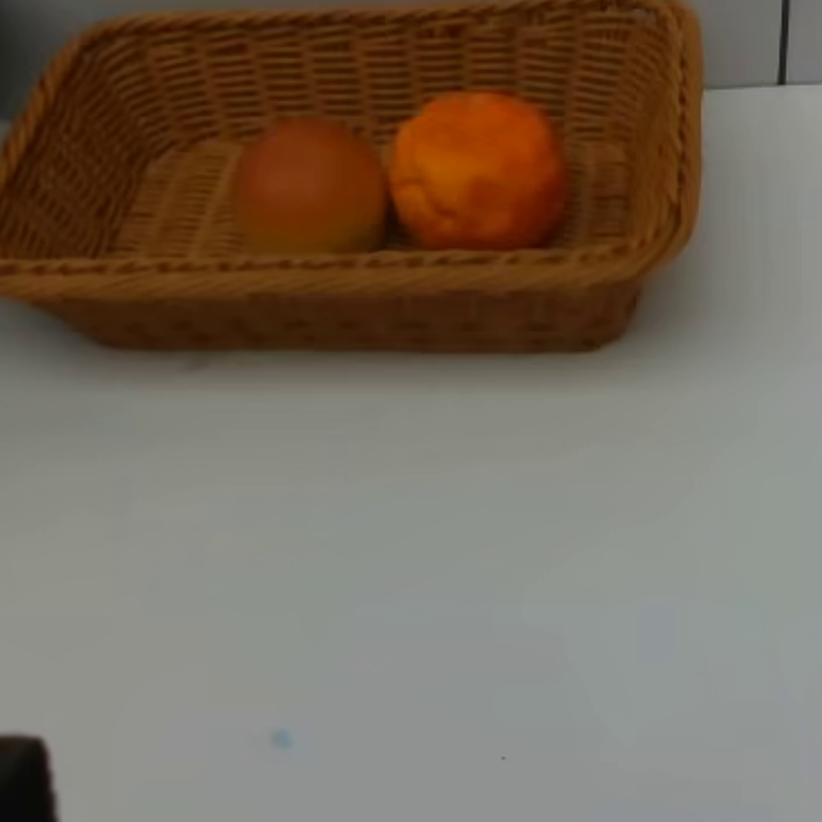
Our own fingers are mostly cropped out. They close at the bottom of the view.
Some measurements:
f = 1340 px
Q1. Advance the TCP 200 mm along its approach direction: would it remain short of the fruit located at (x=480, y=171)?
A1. yep

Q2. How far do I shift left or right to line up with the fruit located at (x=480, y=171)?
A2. left by 7 mm

